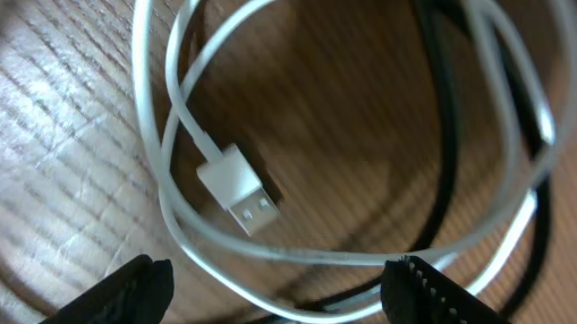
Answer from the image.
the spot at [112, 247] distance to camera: 110 millimeters
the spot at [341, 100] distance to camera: 108 millimeters
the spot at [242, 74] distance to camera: 98 millimeters
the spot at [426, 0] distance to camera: 101 millimeters
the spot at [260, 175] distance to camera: 111 millimeters
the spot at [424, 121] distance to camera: 117 millimeters
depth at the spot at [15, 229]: 101 millimeters
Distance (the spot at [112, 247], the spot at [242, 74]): 65 millimeters
